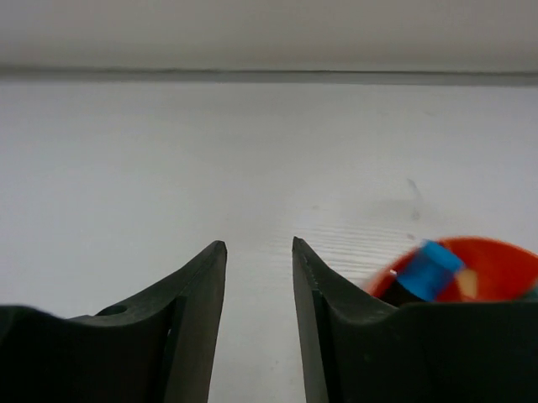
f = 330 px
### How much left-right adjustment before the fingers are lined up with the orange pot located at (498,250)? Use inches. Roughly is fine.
6in right.

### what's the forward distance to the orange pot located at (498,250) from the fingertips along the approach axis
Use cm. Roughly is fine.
About 3cm.

